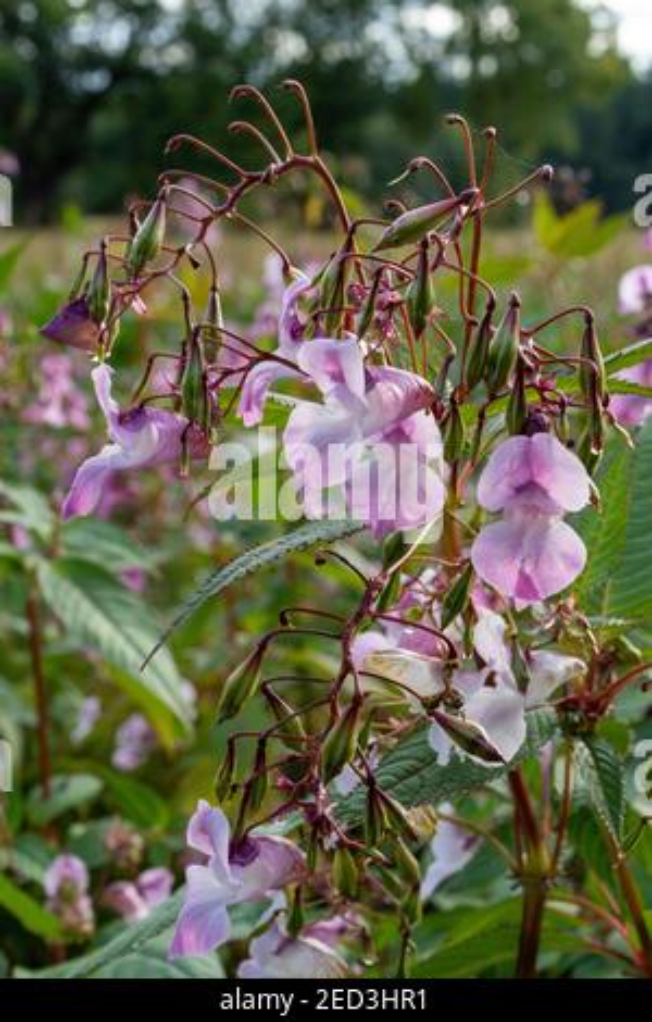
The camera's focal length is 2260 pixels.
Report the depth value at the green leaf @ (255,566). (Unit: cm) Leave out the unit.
44.1

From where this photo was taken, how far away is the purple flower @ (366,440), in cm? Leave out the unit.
42.9

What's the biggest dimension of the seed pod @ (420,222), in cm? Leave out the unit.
2.3

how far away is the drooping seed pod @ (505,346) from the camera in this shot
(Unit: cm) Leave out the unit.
42.1

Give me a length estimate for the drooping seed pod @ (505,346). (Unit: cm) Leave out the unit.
1.9

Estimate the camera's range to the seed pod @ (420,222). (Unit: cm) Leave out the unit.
44.8

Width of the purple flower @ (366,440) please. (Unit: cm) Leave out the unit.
2.9

